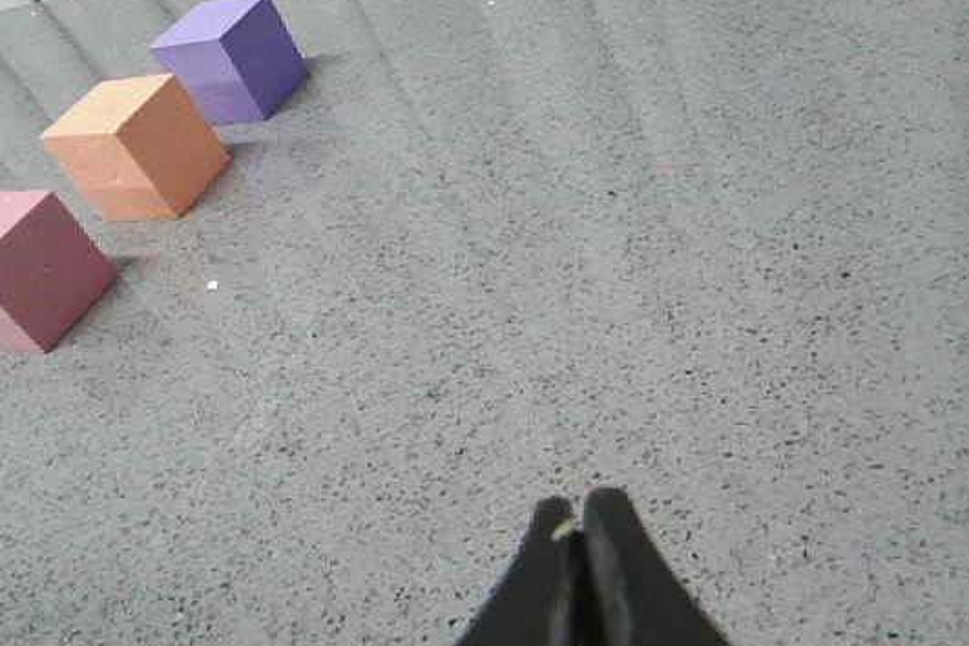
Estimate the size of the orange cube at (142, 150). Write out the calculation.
Physical span ≈ 8.9 cm
Edge pixels: (92, 89), (189, 207)
Span in the image = √((189 − 92)² + (207 − 89)²) = 153 px
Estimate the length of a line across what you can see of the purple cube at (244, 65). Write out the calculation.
Physical span ≈ 8.4 cm
Edge pixels: (195, 6), (278, 106)
Span in the image = √((278 − 195)² + (106 − 6)²) = 130 px
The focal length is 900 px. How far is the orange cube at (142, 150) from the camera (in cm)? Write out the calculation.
Depth = focal length × physical span / span in the image = 900 × 8.9 / 153 = 52.4 cm
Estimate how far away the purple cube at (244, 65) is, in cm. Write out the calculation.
Depth = focal length × physical span / span in the image = 900 × 8.4 / 130 = 58.2 cm
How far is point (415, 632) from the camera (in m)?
0.29
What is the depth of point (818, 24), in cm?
48.9
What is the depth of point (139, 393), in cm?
41.7
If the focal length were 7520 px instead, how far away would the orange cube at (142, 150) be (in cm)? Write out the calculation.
Depth = focal length × physical span / span in the image = 7520 × 8.9 / 153 = 437.4 cm
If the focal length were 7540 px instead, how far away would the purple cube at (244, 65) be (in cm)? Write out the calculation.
Depth = focal length × physical span / span in the image = 7540 × 8.4 / 130 = 487.2 cm
